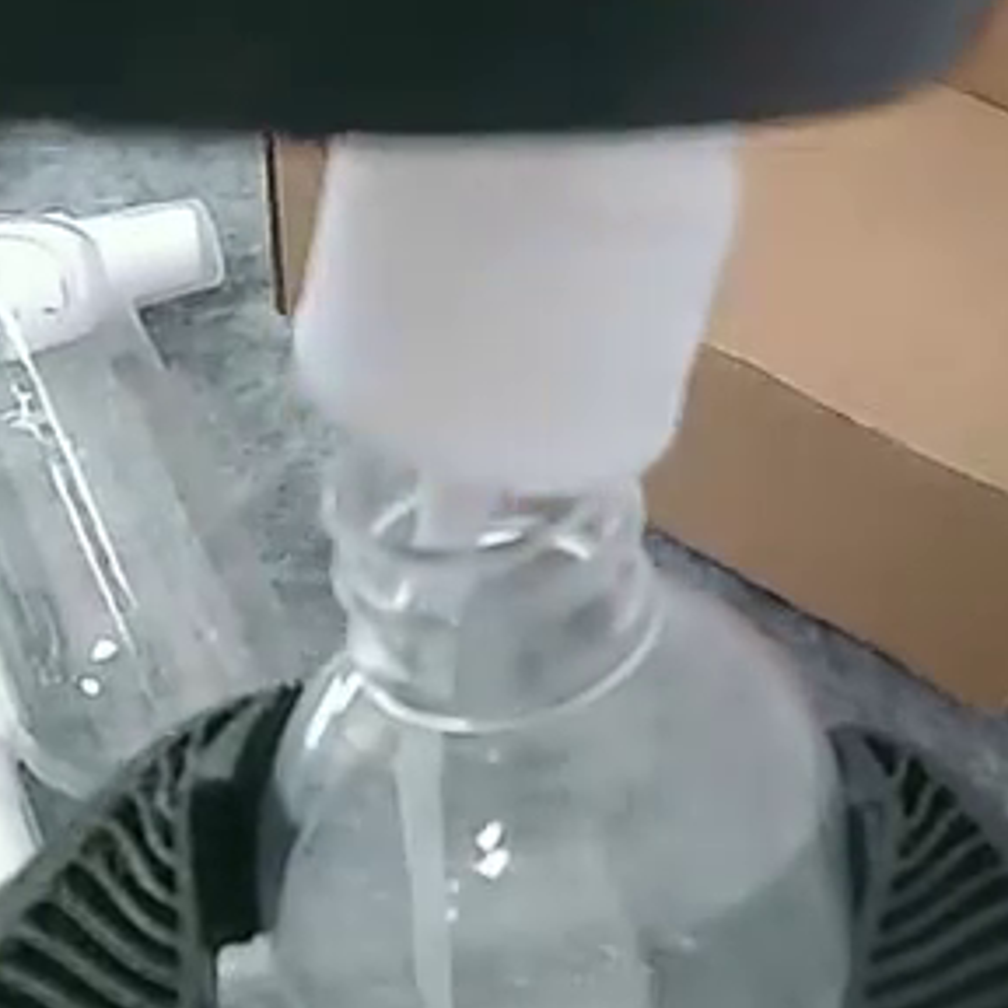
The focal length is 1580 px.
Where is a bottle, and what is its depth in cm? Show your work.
Pixel: (565, 901)
Edge pixels: (302, 701), (803, 701)
Span in pixels = 803 − 302 = 501 px
Physical span ≈ 3.7 cm
Distance = focal length × physical span / span in pixels = 1580 × 3.7 / 501 = 11.7 cm
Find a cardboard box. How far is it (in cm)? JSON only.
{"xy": [995, 278], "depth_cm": 32.9}
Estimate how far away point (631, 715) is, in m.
0.110
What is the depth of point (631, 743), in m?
0.110
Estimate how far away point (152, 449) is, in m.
0.273
